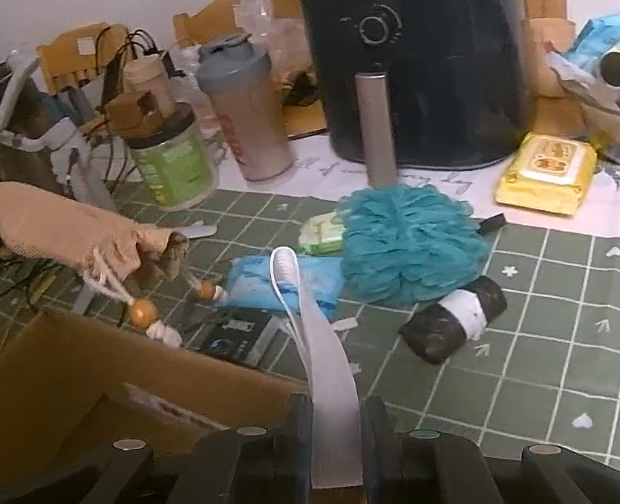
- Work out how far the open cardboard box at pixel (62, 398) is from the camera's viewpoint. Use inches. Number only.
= 14.1
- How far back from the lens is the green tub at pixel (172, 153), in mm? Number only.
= 685
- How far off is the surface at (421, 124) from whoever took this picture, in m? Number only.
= 0.612
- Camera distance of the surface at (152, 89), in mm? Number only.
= 663
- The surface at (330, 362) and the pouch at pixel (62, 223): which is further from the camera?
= pouch at pixel (62, 223)
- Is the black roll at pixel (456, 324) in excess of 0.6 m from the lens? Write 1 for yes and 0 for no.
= 0
